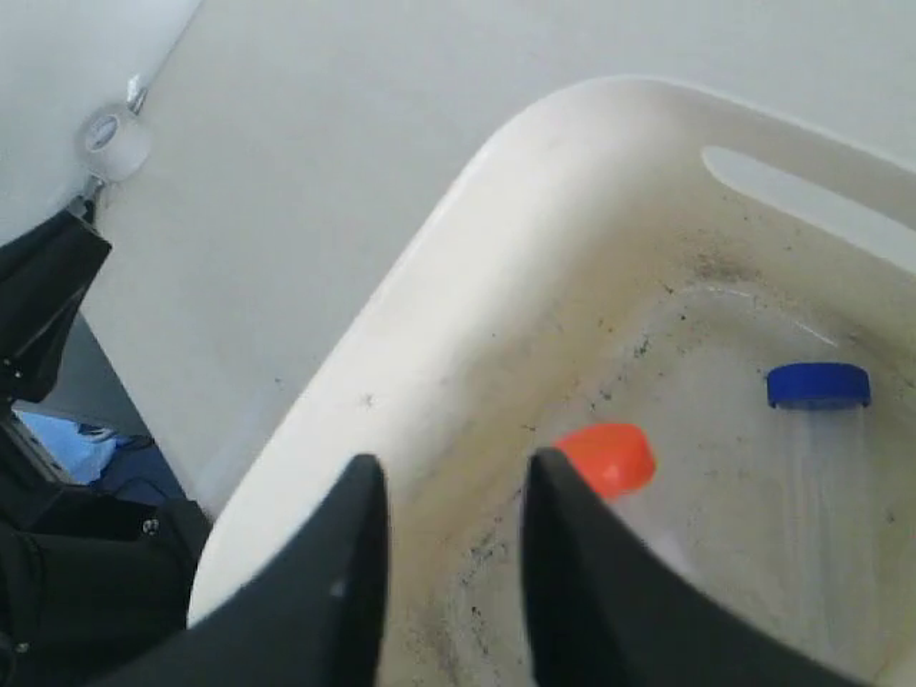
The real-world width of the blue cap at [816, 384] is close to 0.7 inches.
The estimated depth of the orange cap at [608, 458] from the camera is 12.0 inches.
